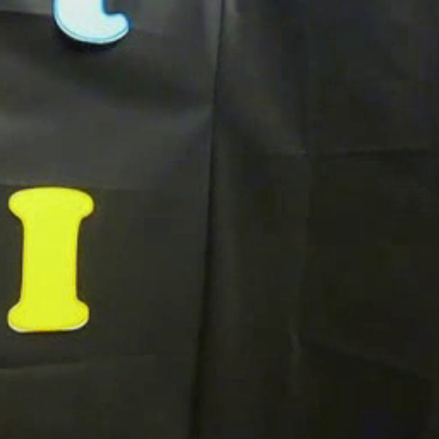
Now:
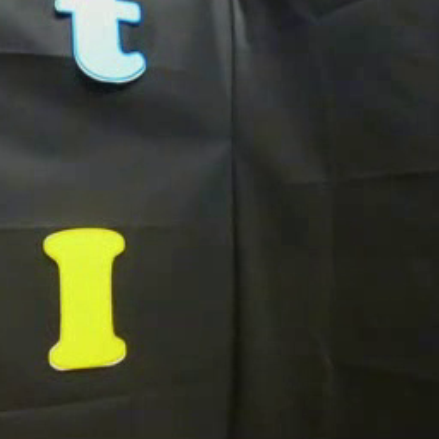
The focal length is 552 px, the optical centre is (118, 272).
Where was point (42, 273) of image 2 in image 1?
[5, 231]
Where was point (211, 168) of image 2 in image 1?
[190, 136]
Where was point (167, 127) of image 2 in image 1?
[146, 91]
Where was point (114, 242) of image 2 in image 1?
[83, 204]
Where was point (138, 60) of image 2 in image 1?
[120, 22]
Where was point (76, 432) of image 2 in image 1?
[29, 398]
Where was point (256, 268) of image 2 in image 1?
[228, 240]
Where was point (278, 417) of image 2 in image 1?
[241, 395]
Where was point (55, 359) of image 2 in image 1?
[14, 320]
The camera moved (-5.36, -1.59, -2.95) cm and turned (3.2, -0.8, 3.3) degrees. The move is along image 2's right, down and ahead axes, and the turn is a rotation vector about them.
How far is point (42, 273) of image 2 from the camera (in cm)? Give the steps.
In image 1: (5, 231)
Lens distortion: too large to triangulate
Depth ~ 105.4 cm
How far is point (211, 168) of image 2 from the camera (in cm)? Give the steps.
In image 1: (190, 136)
Lens distortion: too large to triangulate
Depth ~ 116.4 cm
